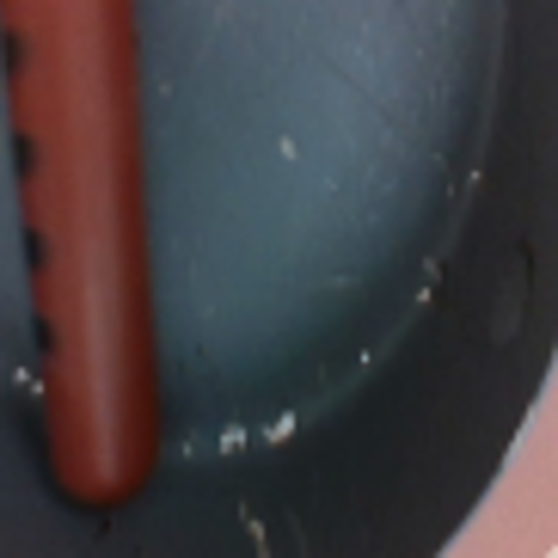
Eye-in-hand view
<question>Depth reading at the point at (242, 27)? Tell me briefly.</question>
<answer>Around 0.170 metres.</answer>
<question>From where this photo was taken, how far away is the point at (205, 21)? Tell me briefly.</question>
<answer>Around 0.169 metres.</answer>
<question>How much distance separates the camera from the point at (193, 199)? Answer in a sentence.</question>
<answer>It's 0.177 metres away.</answer>
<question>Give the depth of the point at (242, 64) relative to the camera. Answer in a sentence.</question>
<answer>That's 0.172 metres.</answer>
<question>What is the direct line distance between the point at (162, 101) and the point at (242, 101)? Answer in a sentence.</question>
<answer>It comes to 0.018 metres.</answer>
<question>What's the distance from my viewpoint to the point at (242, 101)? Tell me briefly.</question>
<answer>Roughly 0.173 metres.</answer>
